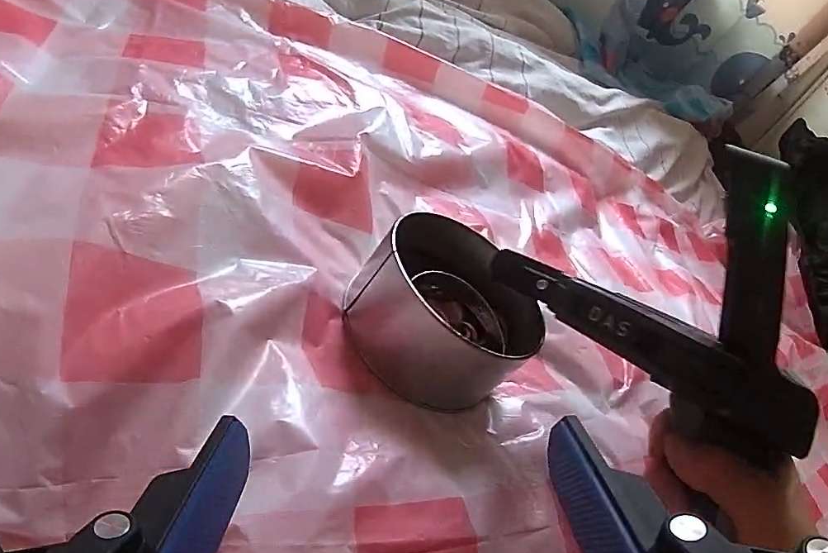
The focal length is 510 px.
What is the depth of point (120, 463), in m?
0.147
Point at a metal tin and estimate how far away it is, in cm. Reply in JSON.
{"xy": [428, 319], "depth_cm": 22.1}
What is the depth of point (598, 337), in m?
0.193
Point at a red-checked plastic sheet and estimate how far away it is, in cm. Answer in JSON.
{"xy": [57, 215], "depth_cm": 16.8}
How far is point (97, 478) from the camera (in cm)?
14.2
